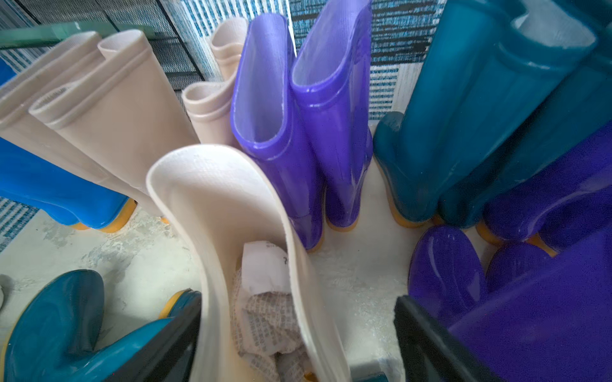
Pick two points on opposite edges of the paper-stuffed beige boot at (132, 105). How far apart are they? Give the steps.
True size ≈ 13.0 cm
Opposite edges: (85, 153), (164, 73)
Apparent size = √((164 - 85)² + (153 - 73)²) = 112 px
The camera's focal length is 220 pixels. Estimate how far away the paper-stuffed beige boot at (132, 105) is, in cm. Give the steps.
Depth = focal length · true size / apparent size = 220 · 13.0 / 112 = 25.5 cm
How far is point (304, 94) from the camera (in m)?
0.151
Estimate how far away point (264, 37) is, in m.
0.196
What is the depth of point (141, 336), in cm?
23.3
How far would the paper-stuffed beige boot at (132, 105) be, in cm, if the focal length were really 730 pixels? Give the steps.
Depth = focal length · true size / apparent size = 730 · 13.0 / 112 = 84.7 cm
